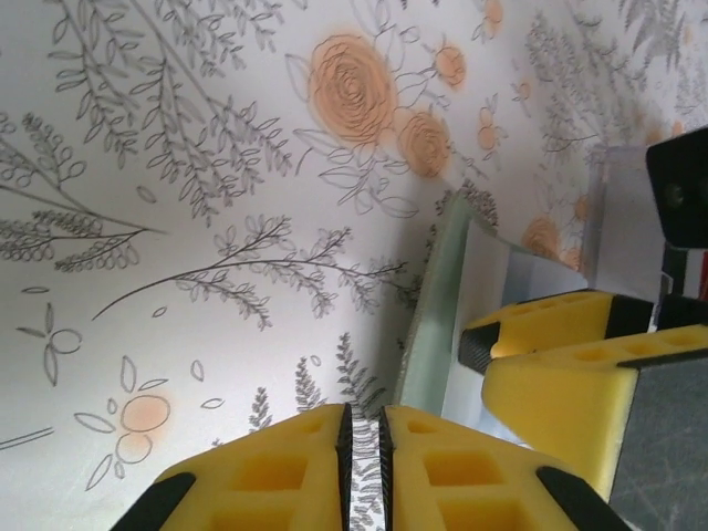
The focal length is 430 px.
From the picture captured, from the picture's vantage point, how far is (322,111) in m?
0.15

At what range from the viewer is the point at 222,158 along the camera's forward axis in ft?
0.44

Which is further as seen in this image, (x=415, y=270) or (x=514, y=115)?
(x=514, y=115)

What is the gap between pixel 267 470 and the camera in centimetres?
7.0

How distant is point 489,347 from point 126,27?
161 mm

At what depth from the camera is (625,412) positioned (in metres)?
0.10

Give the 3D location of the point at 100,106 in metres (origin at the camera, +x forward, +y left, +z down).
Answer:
(0.113, 0.068, -0.042)

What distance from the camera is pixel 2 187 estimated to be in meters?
0.10

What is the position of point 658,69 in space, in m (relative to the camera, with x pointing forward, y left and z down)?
(0.330, -0.233, -0.152)

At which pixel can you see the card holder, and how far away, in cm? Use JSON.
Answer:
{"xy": [437, 299], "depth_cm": 17.9}

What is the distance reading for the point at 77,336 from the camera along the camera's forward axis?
0.11 meters

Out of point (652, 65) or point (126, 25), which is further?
point (652, 65)

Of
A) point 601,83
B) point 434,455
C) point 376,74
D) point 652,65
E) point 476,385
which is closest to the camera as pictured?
point 434,455

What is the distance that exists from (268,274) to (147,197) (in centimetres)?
4.4

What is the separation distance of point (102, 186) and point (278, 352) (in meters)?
0.07

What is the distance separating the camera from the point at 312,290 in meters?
0.16

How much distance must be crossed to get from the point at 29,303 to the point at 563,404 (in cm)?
13.9

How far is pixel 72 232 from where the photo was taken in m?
0.11
